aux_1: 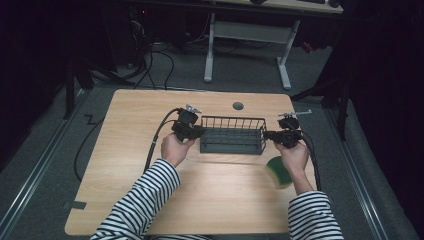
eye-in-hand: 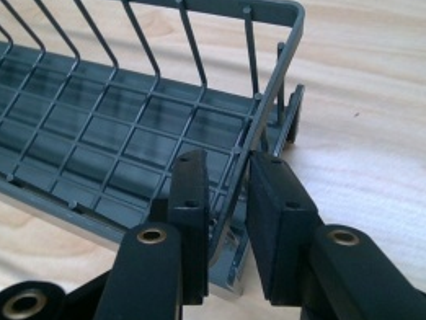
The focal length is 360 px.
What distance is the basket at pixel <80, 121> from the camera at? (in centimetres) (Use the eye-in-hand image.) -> Approximately 22.2 centimetres
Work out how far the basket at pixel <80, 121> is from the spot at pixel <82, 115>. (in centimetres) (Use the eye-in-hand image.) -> Approximately 0.4 centimetres
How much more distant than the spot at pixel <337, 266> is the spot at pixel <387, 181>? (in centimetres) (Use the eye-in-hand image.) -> Approximately 13.0 centimetres
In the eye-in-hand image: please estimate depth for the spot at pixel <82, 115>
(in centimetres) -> Approximately 22.3 centimetres
